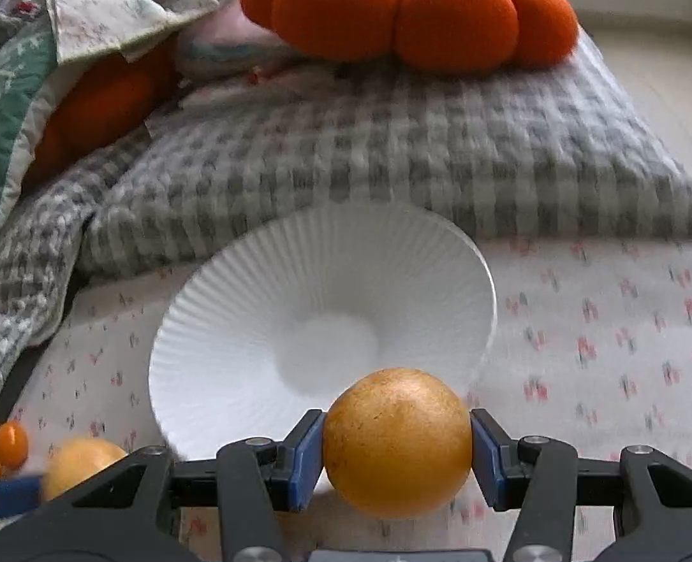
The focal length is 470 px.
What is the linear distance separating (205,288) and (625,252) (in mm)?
297

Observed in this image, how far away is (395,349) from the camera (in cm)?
27.5

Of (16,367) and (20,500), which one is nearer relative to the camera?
(20,500)

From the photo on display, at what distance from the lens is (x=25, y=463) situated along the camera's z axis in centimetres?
30.0

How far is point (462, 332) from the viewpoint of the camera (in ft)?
0.80

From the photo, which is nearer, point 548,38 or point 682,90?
point 548,38

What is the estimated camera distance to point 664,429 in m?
0.20

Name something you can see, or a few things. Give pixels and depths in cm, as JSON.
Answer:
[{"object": "orange fruit", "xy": [397, 442], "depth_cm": 12.0}]

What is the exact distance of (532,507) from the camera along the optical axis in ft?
0.22

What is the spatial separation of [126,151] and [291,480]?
56.5 cm

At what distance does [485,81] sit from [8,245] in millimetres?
530

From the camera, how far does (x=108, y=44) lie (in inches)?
18.99

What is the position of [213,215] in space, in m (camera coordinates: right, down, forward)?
(-0.112, -0.055, 0.386)

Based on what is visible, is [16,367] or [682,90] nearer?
[16,367]

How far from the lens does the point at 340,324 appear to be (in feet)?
1.01

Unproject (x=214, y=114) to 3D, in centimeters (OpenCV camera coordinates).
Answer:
(-14.7, -18.3, 48.7)

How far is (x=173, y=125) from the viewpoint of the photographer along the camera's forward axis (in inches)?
19.39

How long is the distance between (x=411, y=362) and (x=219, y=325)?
13.3cm
